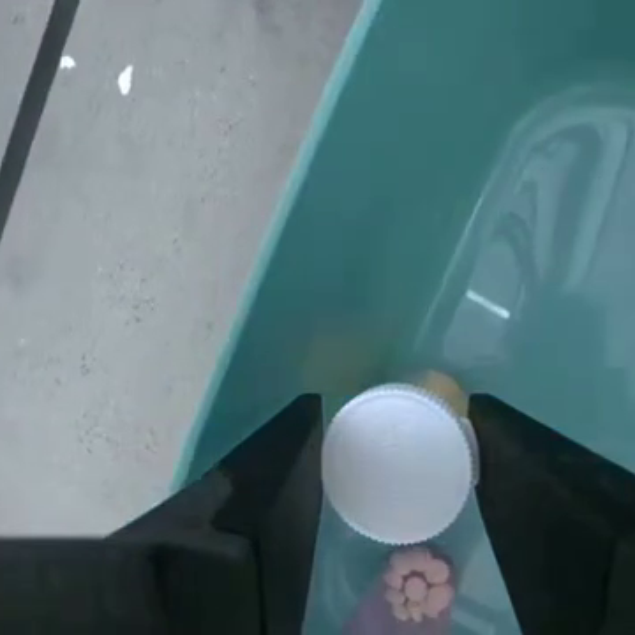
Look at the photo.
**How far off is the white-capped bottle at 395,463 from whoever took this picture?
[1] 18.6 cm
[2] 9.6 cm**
2

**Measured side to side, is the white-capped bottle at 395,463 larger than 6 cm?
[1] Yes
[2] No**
2

